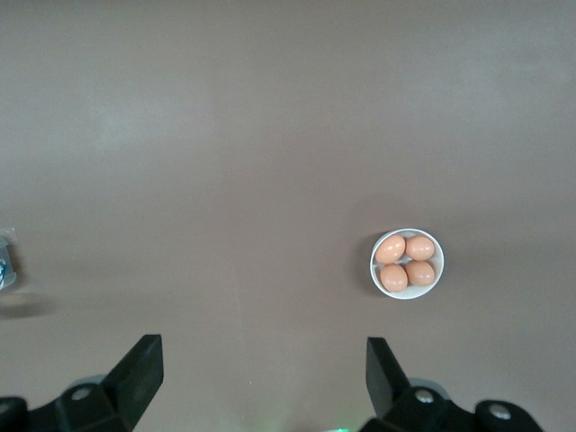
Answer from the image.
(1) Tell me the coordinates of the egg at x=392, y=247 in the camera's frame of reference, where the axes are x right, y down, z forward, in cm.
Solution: (16.3, 4.7, 55.4)
